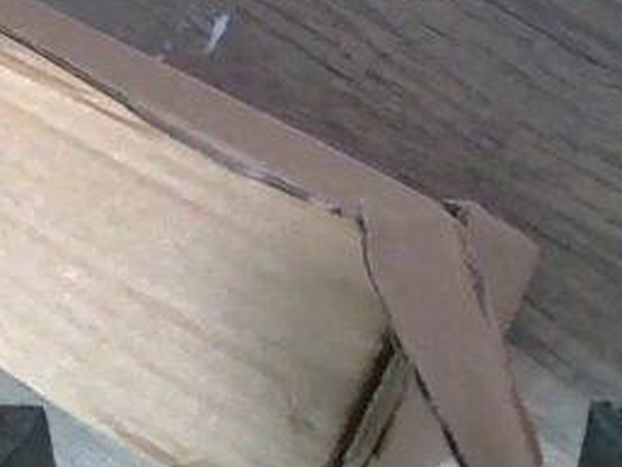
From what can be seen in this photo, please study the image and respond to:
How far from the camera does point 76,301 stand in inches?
5.58

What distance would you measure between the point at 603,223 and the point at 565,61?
40mm

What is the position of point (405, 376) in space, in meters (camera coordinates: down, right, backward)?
(0.019, 0.013, -0.131)

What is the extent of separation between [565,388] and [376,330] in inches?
3.83

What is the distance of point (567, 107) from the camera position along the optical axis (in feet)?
0.723

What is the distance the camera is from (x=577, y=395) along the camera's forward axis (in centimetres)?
21.0

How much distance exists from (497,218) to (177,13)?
0.102m

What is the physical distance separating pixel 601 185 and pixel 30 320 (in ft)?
0.434

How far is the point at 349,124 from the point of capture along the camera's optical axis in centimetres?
23.4

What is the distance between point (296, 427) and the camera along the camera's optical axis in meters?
0.131

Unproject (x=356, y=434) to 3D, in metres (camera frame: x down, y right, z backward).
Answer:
(0.026, 0.006, -0.130)

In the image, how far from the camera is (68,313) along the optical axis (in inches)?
5.60

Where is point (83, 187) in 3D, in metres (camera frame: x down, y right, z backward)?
(-0.007, -0.034, -0.143)

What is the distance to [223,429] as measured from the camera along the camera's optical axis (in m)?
0.134

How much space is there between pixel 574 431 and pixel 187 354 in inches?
4.22

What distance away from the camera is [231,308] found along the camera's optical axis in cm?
13.4

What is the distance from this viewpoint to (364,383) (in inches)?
5.07
